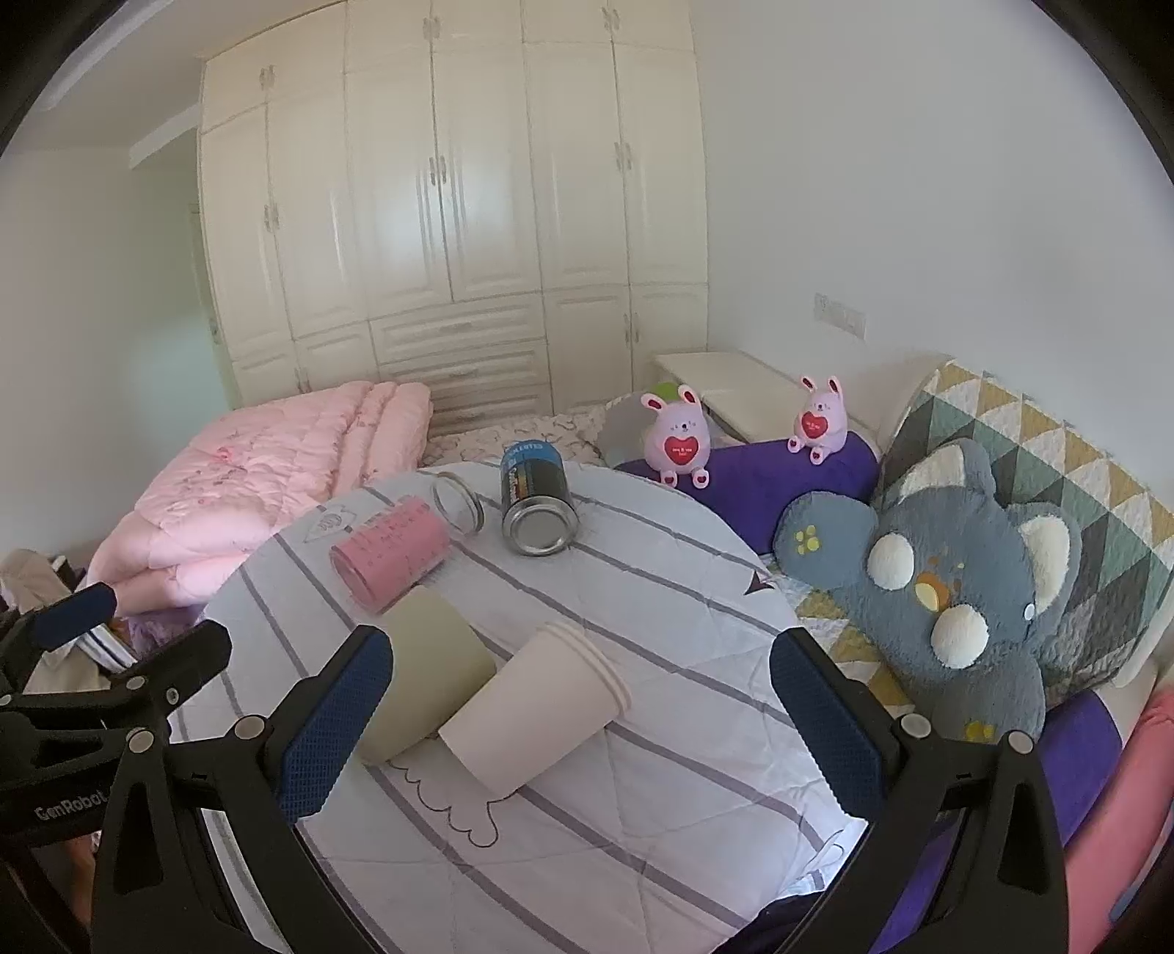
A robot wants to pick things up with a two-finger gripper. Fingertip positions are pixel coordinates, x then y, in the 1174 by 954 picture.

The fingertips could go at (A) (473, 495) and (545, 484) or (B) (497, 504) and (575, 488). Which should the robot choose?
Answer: B

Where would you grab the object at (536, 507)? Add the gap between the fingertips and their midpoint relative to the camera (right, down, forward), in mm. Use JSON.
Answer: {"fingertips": [[494, 500], [577, 487]], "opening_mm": 81, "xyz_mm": [-40, -10, 435]}

